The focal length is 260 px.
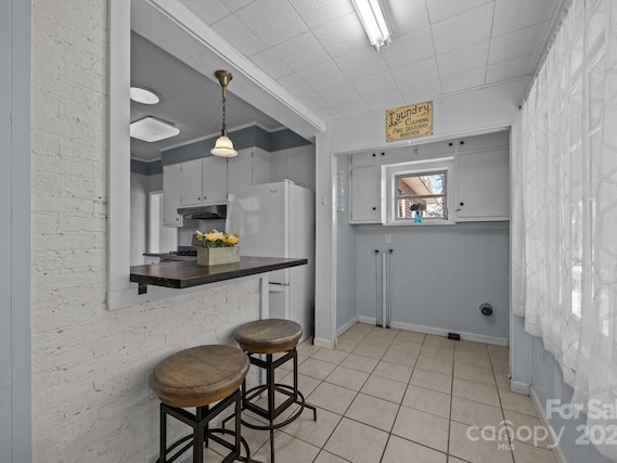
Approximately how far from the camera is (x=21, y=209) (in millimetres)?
1003

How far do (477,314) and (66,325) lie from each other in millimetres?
3600

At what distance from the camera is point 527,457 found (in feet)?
4.89

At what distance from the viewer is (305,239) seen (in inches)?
126

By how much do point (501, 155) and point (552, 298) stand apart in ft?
6.42

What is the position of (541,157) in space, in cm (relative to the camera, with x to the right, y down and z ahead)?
(145, -46, 163)

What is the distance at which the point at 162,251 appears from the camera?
16.6ft

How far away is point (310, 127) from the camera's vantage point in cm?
295

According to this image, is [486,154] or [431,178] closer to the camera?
[486,154]

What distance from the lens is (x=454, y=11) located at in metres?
1.58

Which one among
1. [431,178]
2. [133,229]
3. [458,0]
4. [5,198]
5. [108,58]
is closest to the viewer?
[5,198]

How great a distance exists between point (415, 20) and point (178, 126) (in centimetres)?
321

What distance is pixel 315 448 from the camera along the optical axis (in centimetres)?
157

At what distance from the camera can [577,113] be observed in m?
1.15

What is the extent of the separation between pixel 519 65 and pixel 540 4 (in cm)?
62

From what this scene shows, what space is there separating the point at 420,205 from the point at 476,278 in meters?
1.07

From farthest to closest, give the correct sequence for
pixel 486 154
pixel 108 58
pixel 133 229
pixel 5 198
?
pixel 133 229 > pixel 486 154 > pixel 108 58 > pixel 5 198

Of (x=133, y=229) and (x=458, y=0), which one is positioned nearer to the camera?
(x=458, y=0)

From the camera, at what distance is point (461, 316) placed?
314cm

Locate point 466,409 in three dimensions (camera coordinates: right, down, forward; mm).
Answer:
(1154, 1293, 1910)

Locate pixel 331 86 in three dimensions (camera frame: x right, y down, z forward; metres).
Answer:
(0.21, -1.33, 2.41)

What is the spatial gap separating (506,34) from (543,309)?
1.77m

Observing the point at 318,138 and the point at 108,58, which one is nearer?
the point at 108,58
